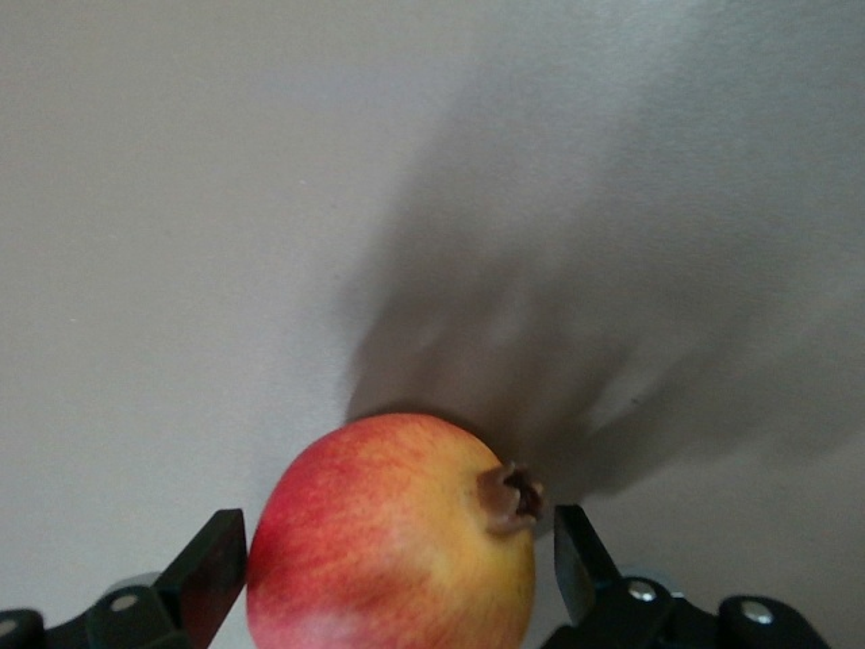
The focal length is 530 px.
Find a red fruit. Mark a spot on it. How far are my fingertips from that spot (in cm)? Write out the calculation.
Where the fingertips would meet: pixel (401, 517), depth ≈ 16.4 cm
Red fruit: pixel (392, 544), depth ≈ 11.9 cm
Ahead = object depth − fingertip depth = 11.9 − 16.4 = -4.5 cm
Right of the fingertips ≈ 0.1 cm
Down from the fingertips ≈ -1.0 cm
Distance = √(ahead² + right² + down²) = √((-4.5)² + 0.1² + (-1.0)²) = 4.6 cm
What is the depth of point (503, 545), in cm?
12.9
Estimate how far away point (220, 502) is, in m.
0.209
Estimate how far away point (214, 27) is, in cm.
15.3
